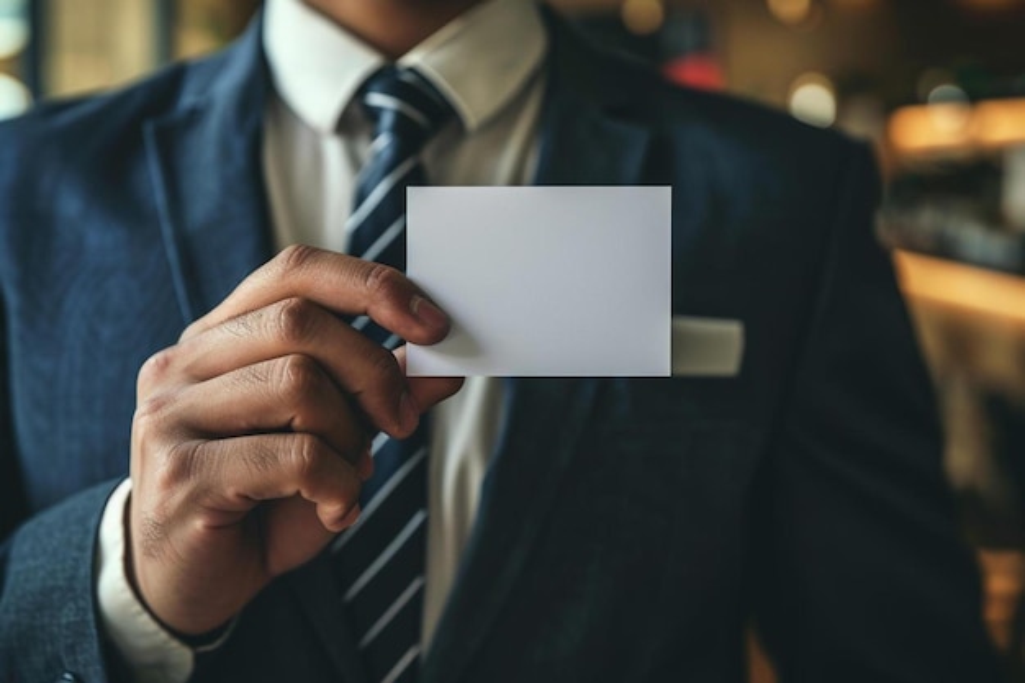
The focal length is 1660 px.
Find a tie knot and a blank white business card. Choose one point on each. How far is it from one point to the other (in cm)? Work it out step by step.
Tie knot: at (405, 105), depth: about 75.5 cm
Blank white business card: at (544, 279), depth: about 55.6 cm
Difference across the image: about 10.5 cm
Depth difference = 75.5 - 55.6 = 19.9 cm
Total distance = sqrt(difference across the image^2 + depth difference^2) = sqrt(10.5^2 + 19.9^2) = 22.5 cm
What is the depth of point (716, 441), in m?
0.814
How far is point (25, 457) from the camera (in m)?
0.782
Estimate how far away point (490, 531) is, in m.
0.766
